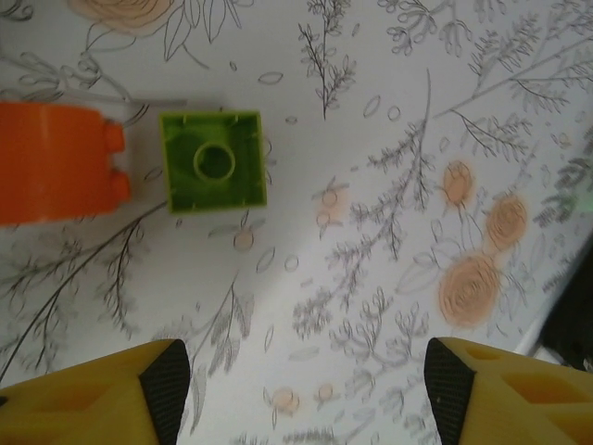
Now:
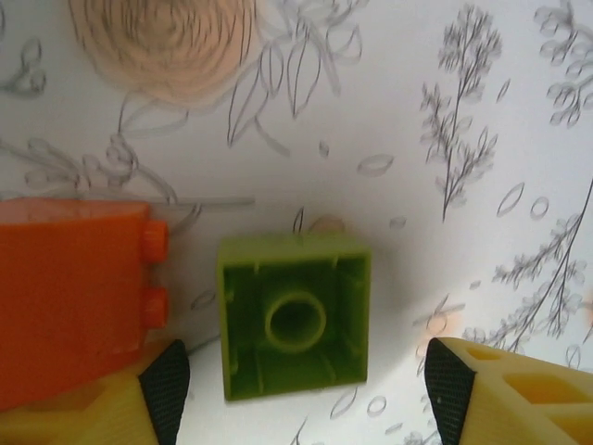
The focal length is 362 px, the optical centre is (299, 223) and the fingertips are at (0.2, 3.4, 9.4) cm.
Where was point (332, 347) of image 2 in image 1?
[244, 190]
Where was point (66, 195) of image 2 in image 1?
[49, 94]
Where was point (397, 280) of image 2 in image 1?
[295, 163]
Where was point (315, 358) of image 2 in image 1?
[231, 194]
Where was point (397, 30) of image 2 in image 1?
out of view
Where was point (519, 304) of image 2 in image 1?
[389, 185]
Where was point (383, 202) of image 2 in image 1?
[278, 105]
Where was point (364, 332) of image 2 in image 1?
[261, 169]
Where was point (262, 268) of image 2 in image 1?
[188, 120]
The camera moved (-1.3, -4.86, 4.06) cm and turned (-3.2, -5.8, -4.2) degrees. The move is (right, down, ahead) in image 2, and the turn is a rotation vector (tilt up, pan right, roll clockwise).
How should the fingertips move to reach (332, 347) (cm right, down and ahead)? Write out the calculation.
Match in image 1: (244, 190)
Lens distortion: small
Without the rotation = (244, 190) rotated by (3.2, 5.8, 4.2) degrees = (284, 167)
Shift in y = 167 − 347 = -180 px
Pixels from centre = 167 − 223 = -56 px
Depth = (focal length × move down − pixels from centre × move ahead) / shift = (362 × (-4.86) − (-56) × 4.06) / (-180) = (-1759.32 − (-227.36)) / (-180) = -1531.96 / (-180) = 8.5 cm
Right of the camera = (x − centre x) × depth / focal length = (332 − 299) × 8.5 / 362 = 0.8 cm
Down from the camera = (y − centre y) × depth / focal length = (347 − 223) × 8.5 / 362 = 2.9 cm
Offset = (right, down, depth) − fingertips = (0.8, 2.9, 8.5) − (0.2, 3.4, 9.4) = (0.6, -0.5, -0.9) cm
Between the fingers? yes
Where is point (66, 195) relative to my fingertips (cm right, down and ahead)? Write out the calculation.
Match in image 1: (49, 94)
Lens distortion: small
Without the rotation = (49, 94) rotated by (3.2, 5.8, 4.2) degrees = (105, 63)
Shift in y = 63 − 195 = -132 px
Pixels from centre = 63 − 223 = -160 px
Depth = (focal length × move down − pixels from centre × move ahead) / shift = (362 × (-4.86) − (-160) × 4.06) / (-132) = (-1759.32 − (-649.6)) / (-132) = -1109.72 / (-132) = 8.4 cm
Right of the camera = (x − centre x) × depth / focal length = (66 − 299) × 8.4 / 362 = -5.4 cm
Down from the camera = (y − centre y) × depth / focal length = (195 − 223) × 8.4 / 362 = -0.6 cm
Offset = (right, down, depth) − fingertips = (-5.4, -0.6, 8.4) − (0.2, 3.4, 9.4) = (-5.6, -4.0, -1.0) cm
Between the fingers? no
